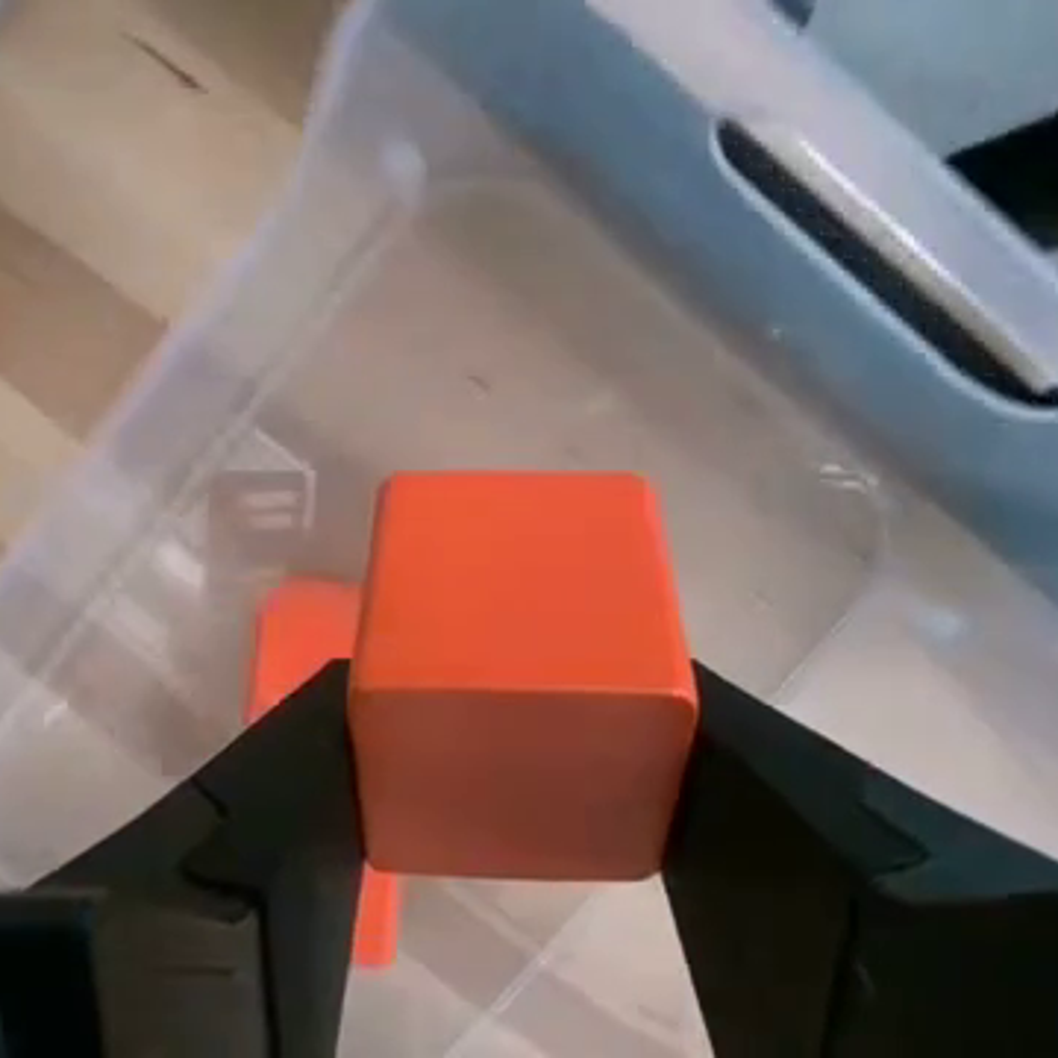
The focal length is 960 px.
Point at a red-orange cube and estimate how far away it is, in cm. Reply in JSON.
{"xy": [524, 695], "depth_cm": 8.2}
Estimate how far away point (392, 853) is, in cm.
9.3
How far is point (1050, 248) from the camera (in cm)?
19.0
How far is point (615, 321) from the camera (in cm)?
18.2
